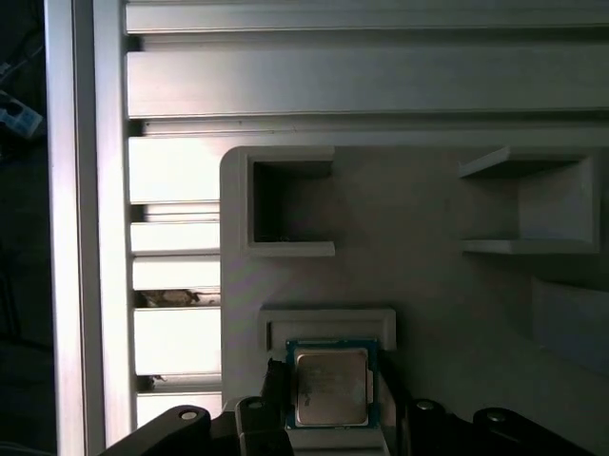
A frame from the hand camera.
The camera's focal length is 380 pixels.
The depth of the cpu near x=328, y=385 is 149 millimeters.
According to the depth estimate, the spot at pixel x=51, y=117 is 172 millimeters from the camera.
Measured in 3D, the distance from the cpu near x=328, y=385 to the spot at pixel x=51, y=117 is 172 millimeters.
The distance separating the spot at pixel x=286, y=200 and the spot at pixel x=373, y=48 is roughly 83 millimeters.
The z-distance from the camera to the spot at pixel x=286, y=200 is 168 millimeters.
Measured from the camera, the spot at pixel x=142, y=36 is 175 millimeters away.
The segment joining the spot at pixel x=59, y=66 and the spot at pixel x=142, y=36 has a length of 40 millimeters.
